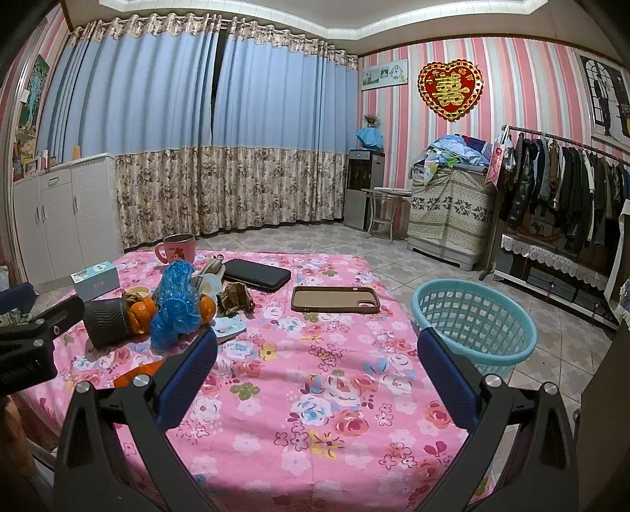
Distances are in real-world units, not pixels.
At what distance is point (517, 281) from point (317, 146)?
2.628 m

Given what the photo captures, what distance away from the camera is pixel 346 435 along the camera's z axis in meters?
0.177

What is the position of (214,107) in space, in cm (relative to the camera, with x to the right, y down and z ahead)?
(-103.5, -153.9, 196.3)

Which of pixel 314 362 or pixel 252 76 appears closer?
pixel 314 362

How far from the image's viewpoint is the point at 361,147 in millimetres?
2902

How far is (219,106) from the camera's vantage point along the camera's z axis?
1.978 meters

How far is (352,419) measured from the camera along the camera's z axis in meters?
0.195

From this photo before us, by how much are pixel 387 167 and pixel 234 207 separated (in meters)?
1.925

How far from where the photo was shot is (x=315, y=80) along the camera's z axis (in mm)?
2458

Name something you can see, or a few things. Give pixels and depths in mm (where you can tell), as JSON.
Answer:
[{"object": "brown phone case", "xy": [334, 299], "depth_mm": 421}, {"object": "clothes rack", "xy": [563, 197]}, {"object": "light blue basket", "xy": [474, 321], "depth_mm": 432}]

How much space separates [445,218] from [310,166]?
5.615 feet

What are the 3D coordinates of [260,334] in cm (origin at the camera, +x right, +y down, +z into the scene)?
(-7.6, 10.4, 31.7)

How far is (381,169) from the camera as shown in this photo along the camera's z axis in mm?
2843

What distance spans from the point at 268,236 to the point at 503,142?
2450 millimetres

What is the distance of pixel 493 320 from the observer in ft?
1.291

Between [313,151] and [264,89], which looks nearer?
[264,89]

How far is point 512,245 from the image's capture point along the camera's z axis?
1513 mm

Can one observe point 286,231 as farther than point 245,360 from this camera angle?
Yes
